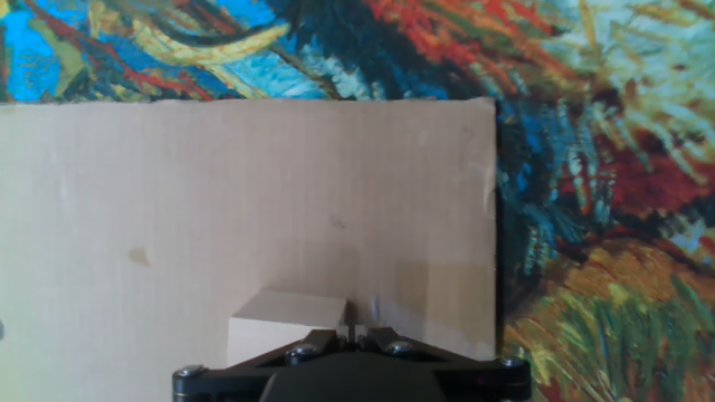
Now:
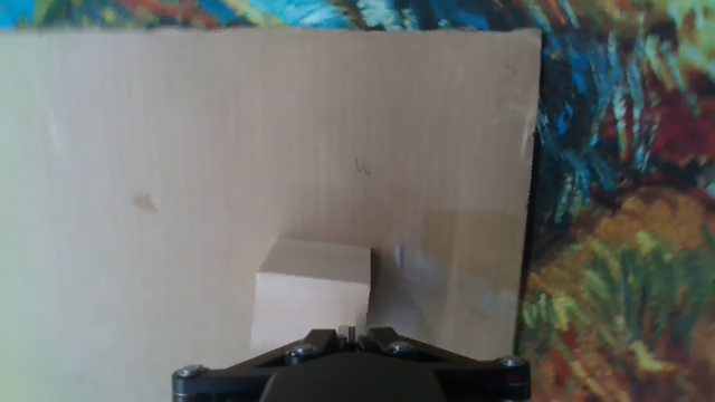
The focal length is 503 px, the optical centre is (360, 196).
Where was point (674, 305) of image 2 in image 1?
[657, 359]
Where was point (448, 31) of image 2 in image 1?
[411, 100]
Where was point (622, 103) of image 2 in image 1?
[577, 161]
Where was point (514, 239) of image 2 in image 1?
[485, 291]
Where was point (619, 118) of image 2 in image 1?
[575, 175]
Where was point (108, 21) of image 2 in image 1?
[118, 94]
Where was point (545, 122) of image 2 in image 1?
[506, 179]
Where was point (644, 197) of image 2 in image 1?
[609, 248]
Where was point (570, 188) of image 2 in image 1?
[535, 240]
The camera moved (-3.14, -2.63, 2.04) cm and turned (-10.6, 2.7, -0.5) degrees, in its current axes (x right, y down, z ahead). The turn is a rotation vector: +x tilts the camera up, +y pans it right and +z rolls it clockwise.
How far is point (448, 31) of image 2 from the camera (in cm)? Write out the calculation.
In image 1: (411, 100)
Lens distortion: small
With the camera's turn undone = (411, 100) rotated by (10.6, -2.7, 0.5) degrees = (391, 0)
Parallax in x = 391 - 448 = -57 px
Pixels from centre = 391 - 360 = 31 px
Depth = (focal length * move right - pixels from centre * move ahead) / parallax = (503 * (-3.14) - 31 * 2.04) / (-57) = (-1579.42 - 63.24) / (-57) = -1642.66 / (-57) = 28.8 cm
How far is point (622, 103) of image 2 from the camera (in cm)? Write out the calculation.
In image 1: (577, 161)
Lens distortion: small
With the camera's turn undone = (577, 161) rotated by (10.6, -2.7, 0.5) degrees = (556, 69)
Parallax in x = 556 - 622 = -66 px
Pixels from centre = 556 - 360 = 196 px
Depth = (focal length * move right - pixels from centre * move ahead) / parallax = (503 * (-3.14) - 196 * 2.04) / (-66) = (-1579.42 - 399.84) / (-66) = -1979.26 / (-66) = 30.0 cm
